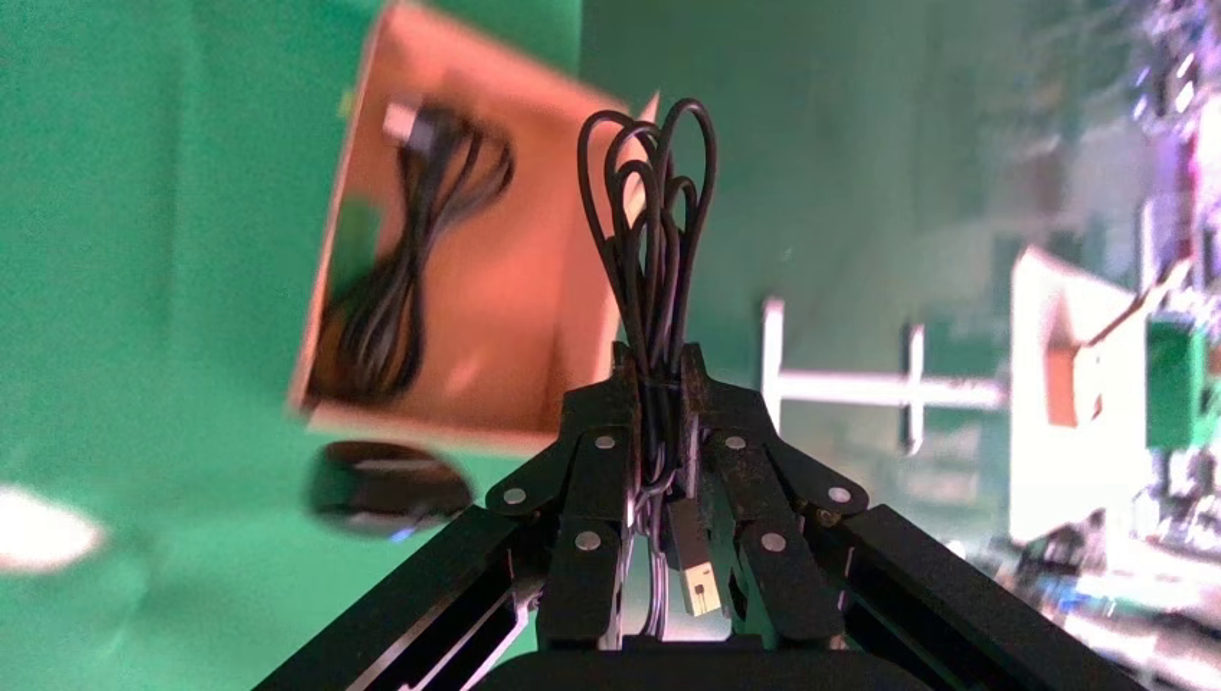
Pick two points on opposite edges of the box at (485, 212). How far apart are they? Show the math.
Physical size ~ 25.6 cm
Edges: (436, 442), (519, 55)
Size in the image = sqrt((519 - 436)**2 + (442 - 55)**2) = 396 px
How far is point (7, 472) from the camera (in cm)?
28.4
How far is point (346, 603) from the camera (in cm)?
37.8
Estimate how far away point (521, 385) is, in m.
0.460
